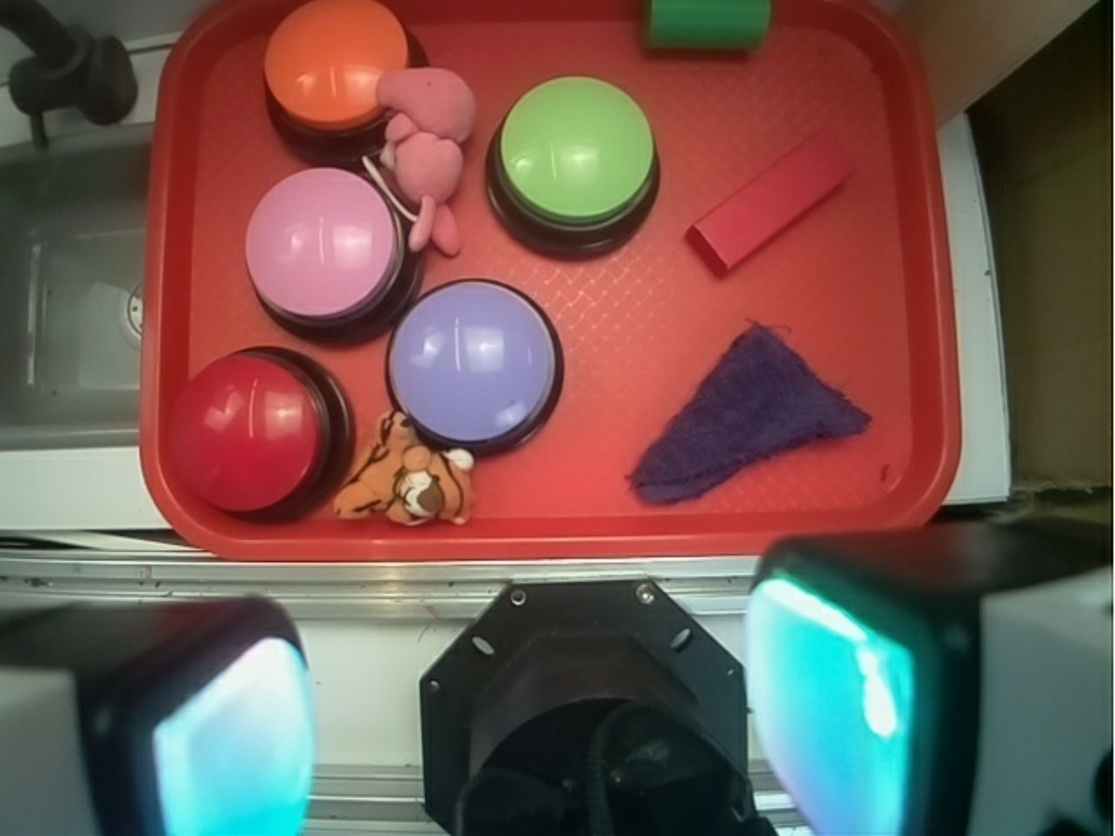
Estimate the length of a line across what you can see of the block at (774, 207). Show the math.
Actual span ≈ 2.9 cm
Edge pixels: (753, 179), (788, 225)
Span in pixels = √((788 - 753)² + (225 - 179)²) = 58 px
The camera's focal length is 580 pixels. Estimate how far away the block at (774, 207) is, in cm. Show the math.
Depth = focal length × actual span / span in pixels = 580 × 2.9 / 58 = 29.0 cm
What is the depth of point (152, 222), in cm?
29.5
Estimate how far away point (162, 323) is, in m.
0.291
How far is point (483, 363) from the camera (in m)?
0.263
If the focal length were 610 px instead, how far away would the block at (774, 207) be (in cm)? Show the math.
Depth = focal length × actual span / span in pixels = 610 × 2.9 / 58 = 30.5 cm
